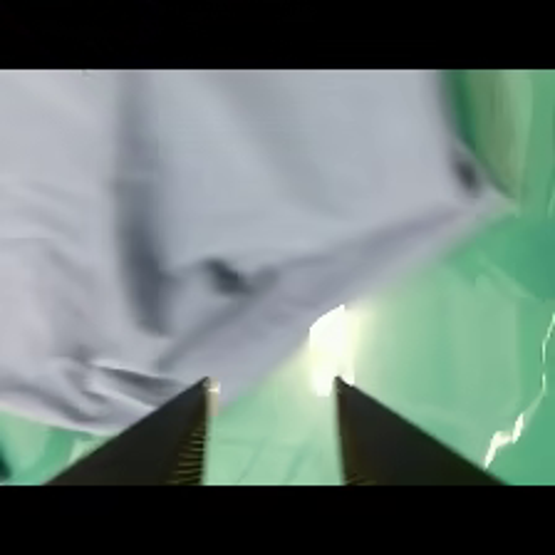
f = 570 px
**Question:** As seen in the photo, which lies farther from the camera: point (486,236) or point (298,338)?
**Answer:** Point (298,338).

**Question:** Could you check if point (65,323) is closer to the camera than 9 inches?
**Answer:** No.

**Question:** distance from point (219,417) to point (157,219)?
**Answer:** 4.6 inches.

**Question:** Estimate how far from the lens point (157,219) is.
**Answer:** 12.2 inches.

**Question:** I'd like the distance from the camera to point (219,417).
**Answer:** 12.9 inches.

**Question:** What's the distance from my viewpoint to point (412,246)?
**Answer:** 10.0 inches.

